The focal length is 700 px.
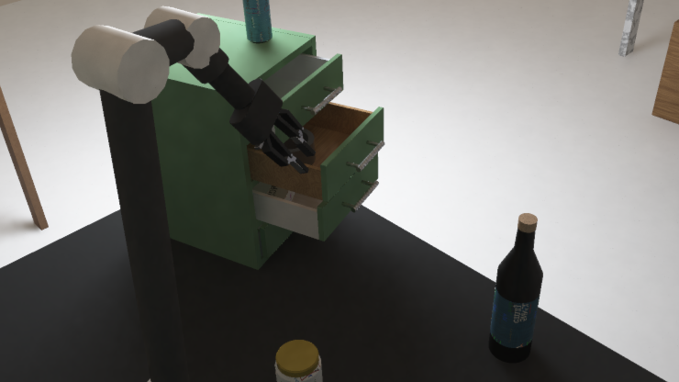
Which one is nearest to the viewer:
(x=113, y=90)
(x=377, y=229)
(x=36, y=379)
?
(x=113, y=90)

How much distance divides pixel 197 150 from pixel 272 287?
0.322 m

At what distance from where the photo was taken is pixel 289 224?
1.416 meters

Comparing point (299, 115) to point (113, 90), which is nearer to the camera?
point (113, 90)

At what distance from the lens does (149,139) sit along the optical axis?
846 millimetres

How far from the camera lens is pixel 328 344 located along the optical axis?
132.8 cm

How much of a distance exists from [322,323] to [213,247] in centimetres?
32.5

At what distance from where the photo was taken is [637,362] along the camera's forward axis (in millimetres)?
2150

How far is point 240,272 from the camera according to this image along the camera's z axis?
1502mm

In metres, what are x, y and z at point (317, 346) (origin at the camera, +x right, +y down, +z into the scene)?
(-0.040, 0.291, 1.326)

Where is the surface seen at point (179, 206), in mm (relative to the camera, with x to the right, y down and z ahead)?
(-346, 33, 1522)

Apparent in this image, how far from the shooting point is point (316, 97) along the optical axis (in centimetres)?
137.5

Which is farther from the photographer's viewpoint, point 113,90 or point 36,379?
point 36,379

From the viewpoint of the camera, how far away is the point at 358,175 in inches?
57.28

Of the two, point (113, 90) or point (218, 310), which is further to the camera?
point (218, 310)

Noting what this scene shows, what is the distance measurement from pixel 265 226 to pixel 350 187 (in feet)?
0.641

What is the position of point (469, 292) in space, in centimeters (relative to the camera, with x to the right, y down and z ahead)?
(26.3, 20.5, 142.7)

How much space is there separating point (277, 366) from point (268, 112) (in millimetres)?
405

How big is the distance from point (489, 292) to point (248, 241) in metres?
0.505

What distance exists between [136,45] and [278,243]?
0.816m

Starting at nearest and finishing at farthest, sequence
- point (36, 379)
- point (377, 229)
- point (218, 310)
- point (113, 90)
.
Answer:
1. point (113, 90)
2. point (36, 379)
3. point (218, 310)
4. point (377, 229)

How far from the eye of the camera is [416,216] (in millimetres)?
2774

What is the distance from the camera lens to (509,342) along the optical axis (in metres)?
1.247
